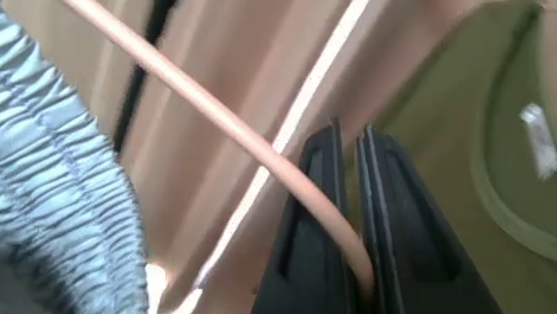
> distance from point (456, 100) to point (192, 241) (cm)? Round it.
68
> Say how far point (492, 20) is from point (184, 146). Answer in cm. Round it.
58
> Say which is more distant from the camera: point (456, 100) or point (529, 184).
point (456, 100)
> What is the Euclidean distance between point (504, 254) and point (110, 81) (cm)? Round it.
84
> Depth ordering question: point (492, 20) in front of point (184, 146) relative to the camera? Return a boolean.
True
